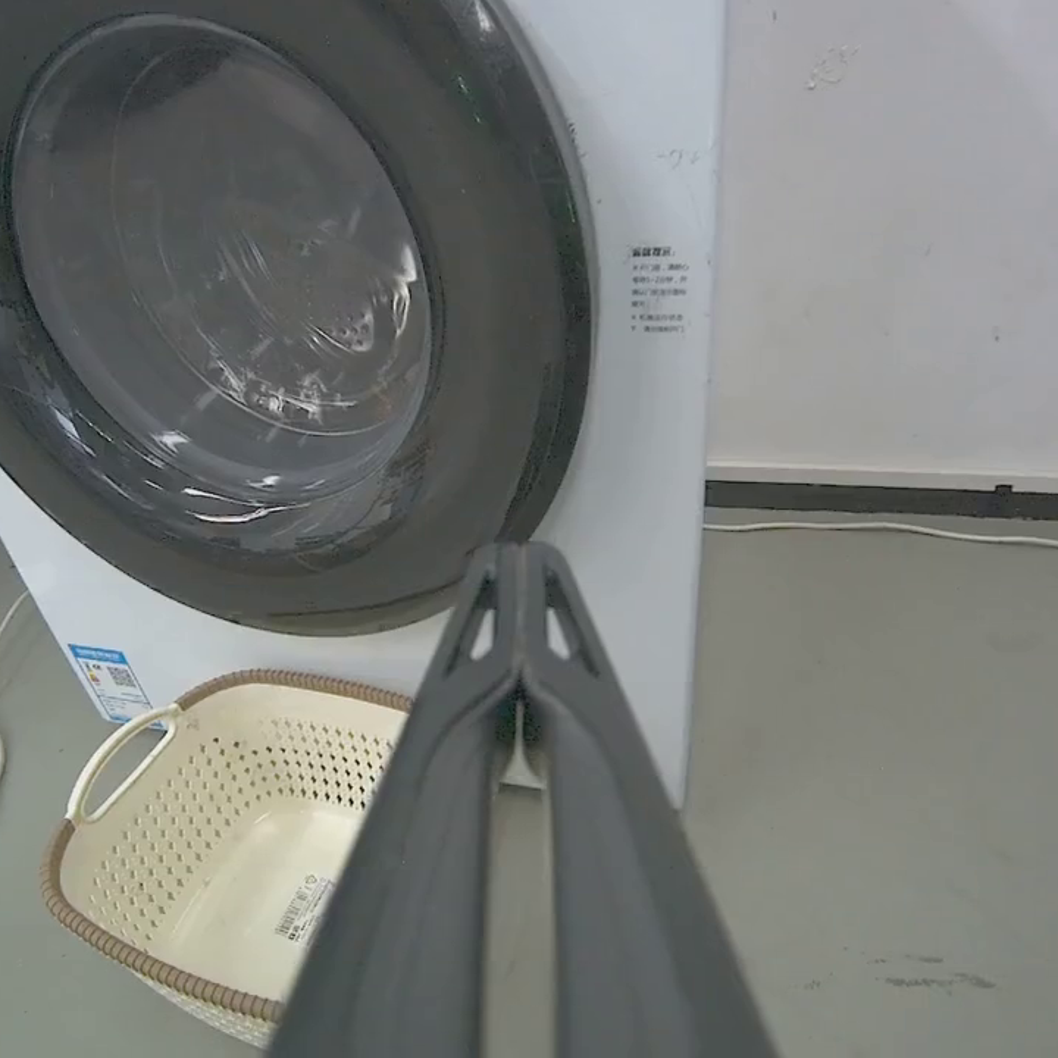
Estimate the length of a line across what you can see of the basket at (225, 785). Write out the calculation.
Physical size ≈ 25.0 cm
Opposite edges: (143, 980), (274, 671)
Size in the image = √((274 − 143)² + (980 − 671)²) = 336 px
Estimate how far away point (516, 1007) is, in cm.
52.9
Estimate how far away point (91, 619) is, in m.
0.68
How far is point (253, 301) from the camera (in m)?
0.50
